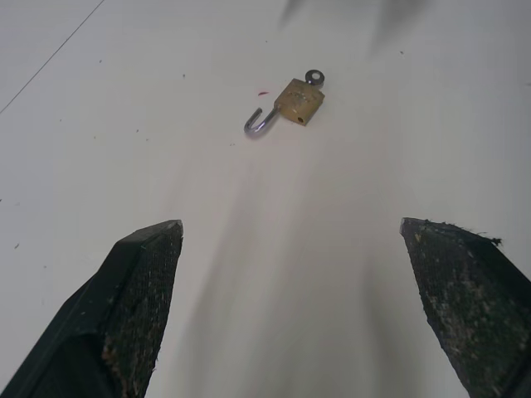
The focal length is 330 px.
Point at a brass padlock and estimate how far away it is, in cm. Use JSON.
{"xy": [299, 101], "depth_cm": 19.9}
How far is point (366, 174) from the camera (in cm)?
17.9
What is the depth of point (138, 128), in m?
0.23
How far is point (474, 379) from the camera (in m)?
0.07
